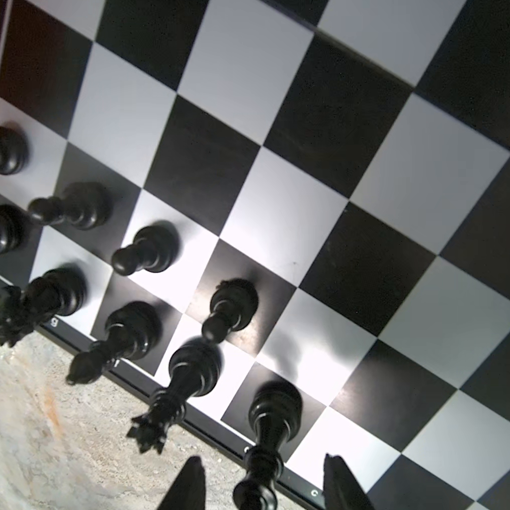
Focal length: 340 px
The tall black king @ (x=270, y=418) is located 0.027 m from the end effector's fingertips.
